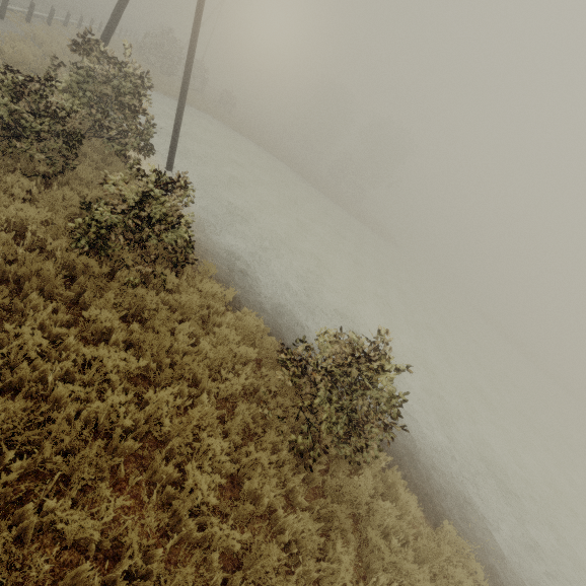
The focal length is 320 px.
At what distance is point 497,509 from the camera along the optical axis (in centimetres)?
979

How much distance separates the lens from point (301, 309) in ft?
37.7

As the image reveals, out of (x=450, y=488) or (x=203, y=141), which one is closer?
(x=450, y=488)

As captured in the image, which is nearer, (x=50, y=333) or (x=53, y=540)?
(x=53, y=540)

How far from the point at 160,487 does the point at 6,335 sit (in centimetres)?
279

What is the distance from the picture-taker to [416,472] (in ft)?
27.4

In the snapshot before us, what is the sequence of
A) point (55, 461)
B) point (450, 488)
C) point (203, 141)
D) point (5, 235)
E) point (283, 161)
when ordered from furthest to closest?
point (283, 161), point (203, 141), point (450, 488), point (5, 235), point (55, 461)

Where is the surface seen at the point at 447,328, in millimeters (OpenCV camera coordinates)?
(13331, 3016, 28174)

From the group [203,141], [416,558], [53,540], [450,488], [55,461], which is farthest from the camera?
[203,141]

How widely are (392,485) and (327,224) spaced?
2441cm

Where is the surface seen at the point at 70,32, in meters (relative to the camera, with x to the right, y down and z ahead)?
(-13.88, -16.27, 19.55)

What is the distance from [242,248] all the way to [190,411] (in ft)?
27.3

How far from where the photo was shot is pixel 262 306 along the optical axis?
9731 millimetres

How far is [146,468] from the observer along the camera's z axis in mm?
4408

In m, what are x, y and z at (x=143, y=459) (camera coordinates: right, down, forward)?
(-2.02, 2.24, 4.47)

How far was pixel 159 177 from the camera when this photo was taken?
251 inches

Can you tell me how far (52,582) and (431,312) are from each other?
29.6 metres

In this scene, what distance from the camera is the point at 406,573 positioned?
17.6 ft

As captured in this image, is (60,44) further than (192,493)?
Yes
